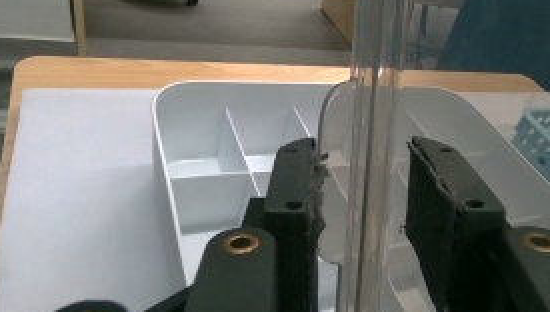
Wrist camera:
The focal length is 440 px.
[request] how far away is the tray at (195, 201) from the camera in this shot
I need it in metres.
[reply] 0.312 m
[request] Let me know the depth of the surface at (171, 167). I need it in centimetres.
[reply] 36.6 cm
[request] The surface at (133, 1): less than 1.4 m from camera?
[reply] no
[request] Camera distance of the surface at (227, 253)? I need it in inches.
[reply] 2.7 in
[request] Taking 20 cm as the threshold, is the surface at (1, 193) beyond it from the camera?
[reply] yes
